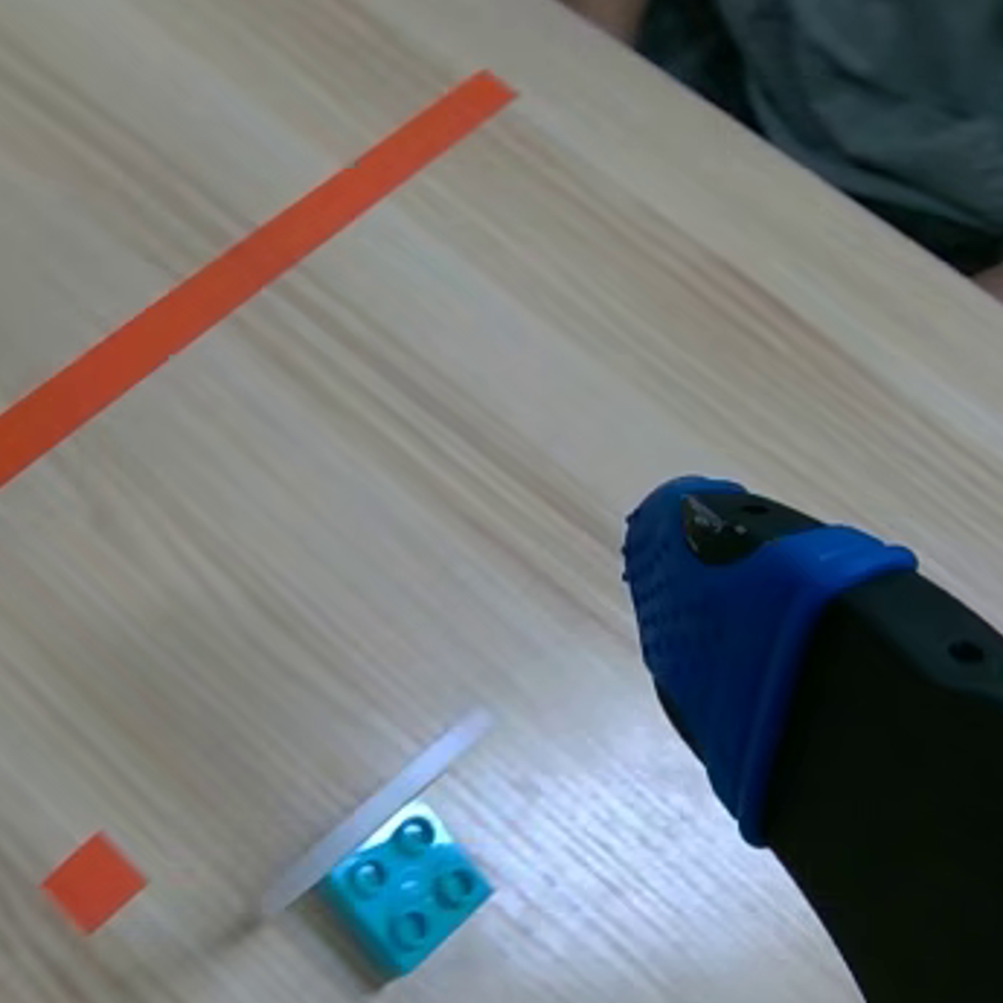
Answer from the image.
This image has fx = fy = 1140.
How wide is the teal brick at (x=408, y=885) where the fingers would close on it, in millimeters? Format: JSON
=> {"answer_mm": 35}
Please work out how wide the small red square at (x=94, y=885) is. [millimeters] Format: JSON
=> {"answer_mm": 19}
What's the camera's distance to the teal brick at (x=408, y=885), in millimeters? Format: JSON
=> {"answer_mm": 287}
At what distance from the camera does the small red square at (x=94, y=885) appear, in millimeters? Format: JSON
=> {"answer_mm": 296}
